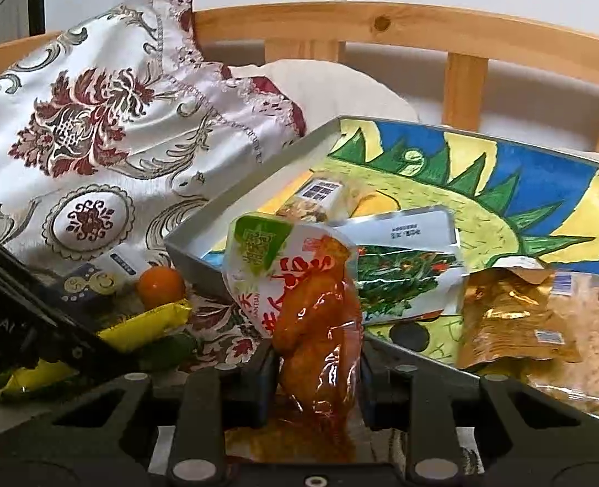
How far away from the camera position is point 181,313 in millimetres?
196

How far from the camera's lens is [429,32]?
41.4cm

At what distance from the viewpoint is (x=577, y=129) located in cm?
38.8

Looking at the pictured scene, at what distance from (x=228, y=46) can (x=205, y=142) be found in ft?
0.867

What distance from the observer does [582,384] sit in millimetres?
156

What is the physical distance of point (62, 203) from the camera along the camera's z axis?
307 millimetres

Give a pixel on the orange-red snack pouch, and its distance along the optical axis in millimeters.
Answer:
[312, 313], 125 millimeters

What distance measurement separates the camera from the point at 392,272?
22.1 centimetres

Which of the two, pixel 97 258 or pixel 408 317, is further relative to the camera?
pixel 97 258

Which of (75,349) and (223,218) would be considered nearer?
(75,349)

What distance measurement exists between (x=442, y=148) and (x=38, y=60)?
1.595 ft

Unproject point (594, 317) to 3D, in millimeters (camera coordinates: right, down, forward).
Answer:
(165, 41, 185)

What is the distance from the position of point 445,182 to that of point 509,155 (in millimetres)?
68

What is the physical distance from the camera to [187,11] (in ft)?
1.840

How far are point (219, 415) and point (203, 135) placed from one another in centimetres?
39.0

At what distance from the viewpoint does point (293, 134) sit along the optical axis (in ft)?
1.493

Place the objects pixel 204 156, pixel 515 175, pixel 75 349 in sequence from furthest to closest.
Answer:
pixel 204 156 → pixel 515 175 → pixel 75 349

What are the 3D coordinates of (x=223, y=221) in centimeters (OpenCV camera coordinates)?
(-6.3, -1.8, 34.2)
